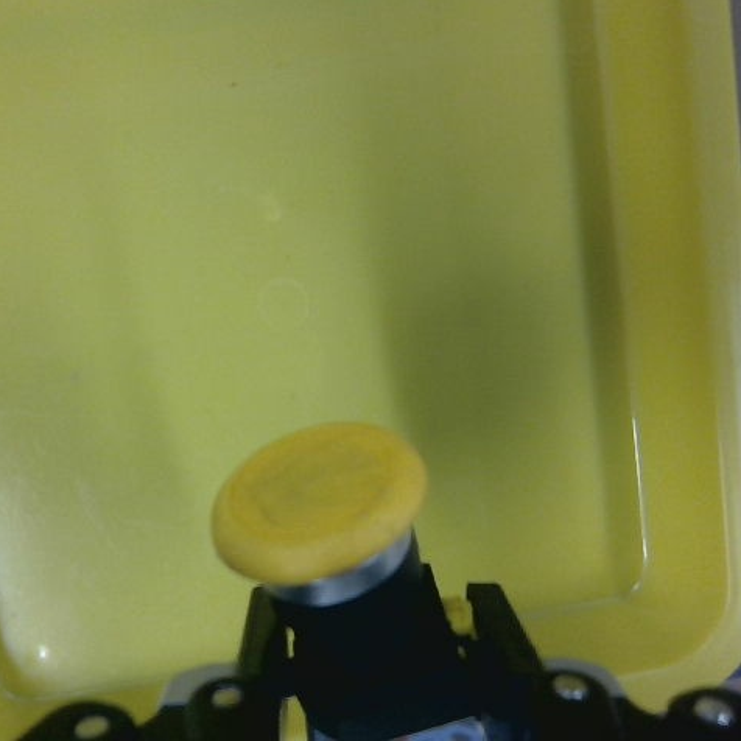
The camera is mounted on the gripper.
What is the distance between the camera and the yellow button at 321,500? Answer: About 14.5 cm from the camera.
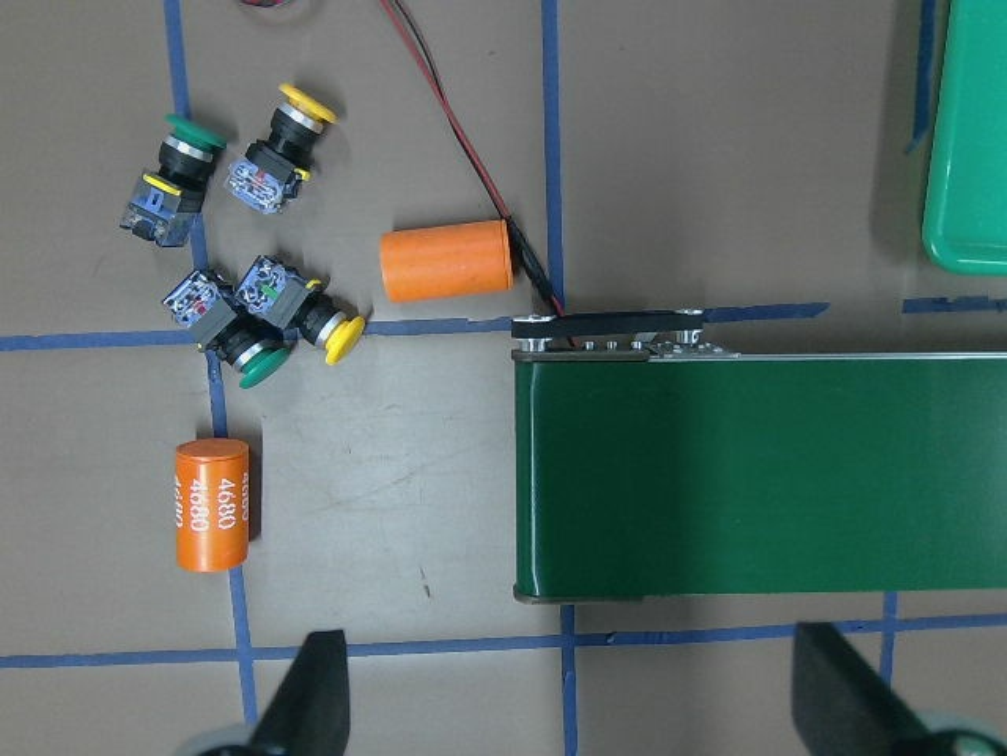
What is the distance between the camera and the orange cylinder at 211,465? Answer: About 47.9 cm from the camera.
